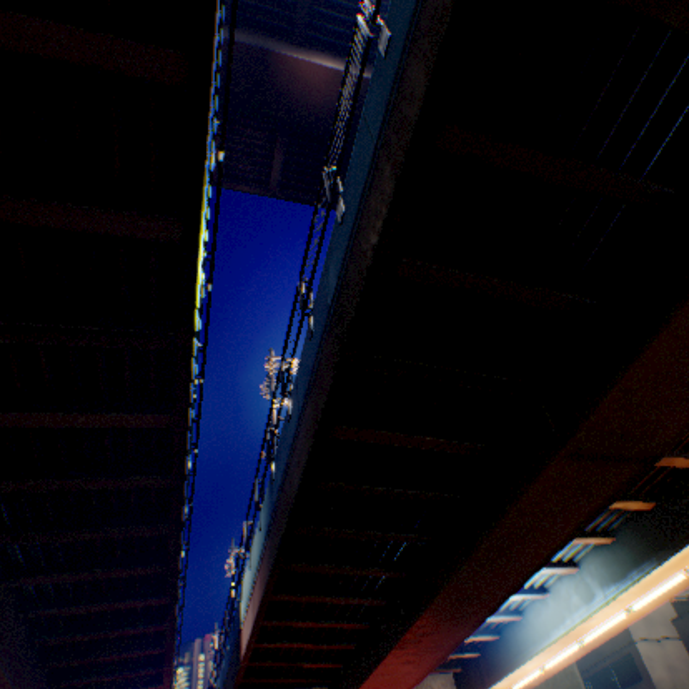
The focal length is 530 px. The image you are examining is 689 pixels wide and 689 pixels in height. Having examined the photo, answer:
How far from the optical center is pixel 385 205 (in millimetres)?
6951

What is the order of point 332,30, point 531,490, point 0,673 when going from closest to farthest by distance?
point 531,490, point 0,673, point 332,30

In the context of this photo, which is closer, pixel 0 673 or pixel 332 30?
pixel 0 673

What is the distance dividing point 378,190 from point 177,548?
8825mm

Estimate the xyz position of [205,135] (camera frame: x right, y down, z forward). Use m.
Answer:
(-1.44, -2.16, 5.99)

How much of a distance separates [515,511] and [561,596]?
816 centimetres

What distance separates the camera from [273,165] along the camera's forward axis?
2195cm

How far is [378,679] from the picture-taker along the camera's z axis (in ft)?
50.7

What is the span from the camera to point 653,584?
42.4ft

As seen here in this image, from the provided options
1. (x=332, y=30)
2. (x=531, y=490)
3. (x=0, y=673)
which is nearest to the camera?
(x=531, y=490)

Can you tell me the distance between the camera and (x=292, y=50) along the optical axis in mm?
18773

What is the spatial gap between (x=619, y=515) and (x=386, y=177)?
11.4 m

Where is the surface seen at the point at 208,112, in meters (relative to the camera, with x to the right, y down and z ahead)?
(-1.37, -2.34, 5.85)

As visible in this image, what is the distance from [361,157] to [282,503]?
7.87 metres

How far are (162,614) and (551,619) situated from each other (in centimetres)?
1158

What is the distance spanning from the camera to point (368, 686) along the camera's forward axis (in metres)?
15.8

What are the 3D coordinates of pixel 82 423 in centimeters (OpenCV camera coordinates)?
(-407, 128, 849)

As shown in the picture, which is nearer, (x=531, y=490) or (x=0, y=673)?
(x=531, y=490)

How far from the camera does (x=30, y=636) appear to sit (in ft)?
43.6

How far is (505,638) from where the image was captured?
17524 millimetres

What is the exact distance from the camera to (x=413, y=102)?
6333 millimetres

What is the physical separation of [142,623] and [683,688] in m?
32.0
